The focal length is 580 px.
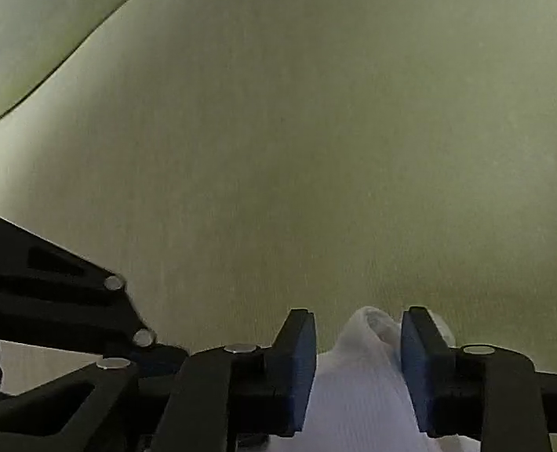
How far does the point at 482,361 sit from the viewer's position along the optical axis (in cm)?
9.6

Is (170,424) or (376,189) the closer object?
(170,424)

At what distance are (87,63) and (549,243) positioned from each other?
396 mm

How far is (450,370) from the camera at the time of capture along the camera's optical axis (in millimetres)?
99

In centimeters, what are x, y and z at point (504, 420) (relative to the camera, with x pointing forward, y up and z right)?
(7.2, -2.7, 3.0)

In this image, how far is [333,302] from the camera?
0.250m

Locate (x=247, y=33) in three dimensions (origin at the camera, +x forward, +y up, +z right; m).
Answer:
(0.343, 0.116, -0.020)

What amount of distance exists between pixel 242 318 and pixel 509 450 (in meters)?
0.218

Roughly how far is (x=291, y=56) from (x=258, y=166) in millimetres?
65

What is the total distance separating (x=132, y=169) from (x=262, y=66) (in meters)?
0.114

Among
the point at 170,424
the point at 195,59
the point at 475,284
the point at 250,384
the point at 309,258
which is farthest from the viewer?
the point at 195,59

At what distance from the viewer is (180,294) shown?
310 millimetres

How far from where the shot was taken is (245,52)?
33.9cm

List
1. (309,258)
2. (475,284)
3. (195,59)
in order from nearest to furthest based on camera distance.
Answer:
(475,284) → (309,258) → (195,59)

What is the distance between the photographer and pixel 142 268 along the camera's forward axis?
0.339m

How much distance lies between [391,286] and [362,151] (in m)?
0.066

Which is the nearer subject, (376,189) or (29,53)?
(376,189)

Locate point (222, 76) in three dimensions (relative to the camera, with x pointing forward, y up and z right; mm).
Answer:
(344, 89, -35)

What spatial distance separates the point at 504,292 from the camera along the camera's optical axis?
20.4 centimetres

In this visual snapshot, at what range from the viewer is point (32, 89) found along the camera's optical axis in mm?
472

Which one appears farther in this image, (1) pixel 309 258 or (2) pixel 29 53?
(2) pixel 29 53

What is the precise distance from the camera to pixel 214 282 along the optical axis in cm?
29.8

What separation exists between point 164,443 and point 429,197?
0.186m
